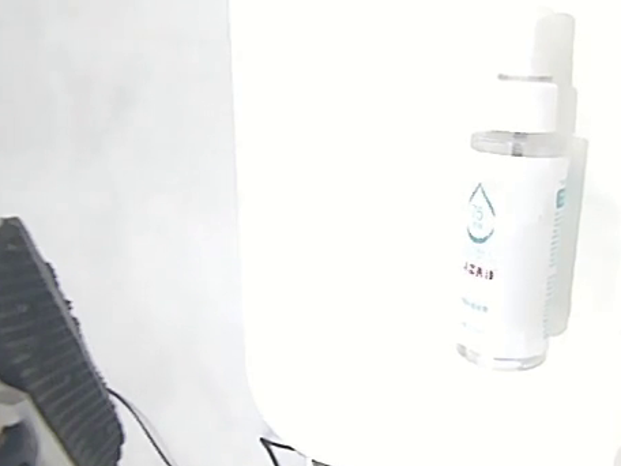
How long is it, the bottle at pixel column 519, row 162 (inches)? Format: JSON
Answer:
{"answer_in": 5.3}
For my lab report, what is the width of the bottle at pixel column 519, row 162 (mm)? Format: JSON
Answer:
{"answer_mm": 38}
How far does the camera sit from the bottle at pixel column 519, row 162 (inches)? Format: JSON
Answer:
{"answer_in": 9.7}
